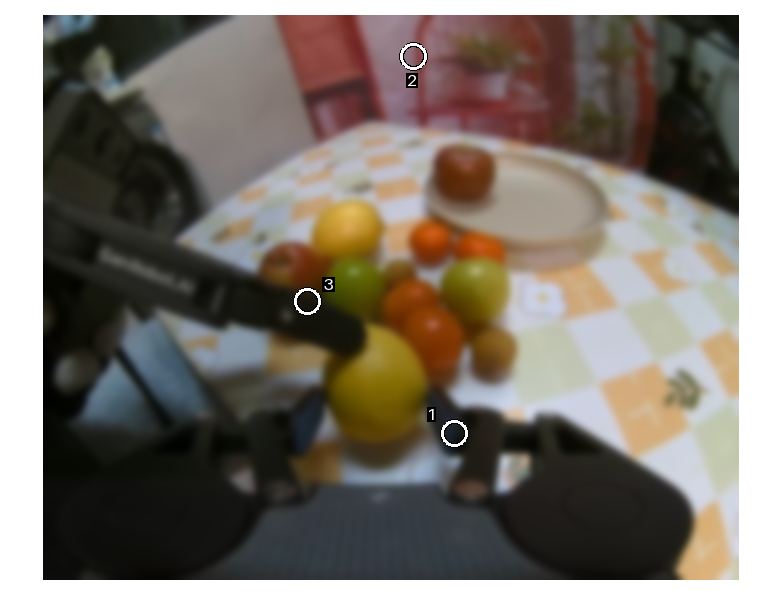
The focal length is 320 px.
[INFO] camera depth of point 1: 0.096 metres
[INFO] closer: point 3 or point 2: point 3
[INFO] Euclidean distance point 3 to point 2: 0.898 metres
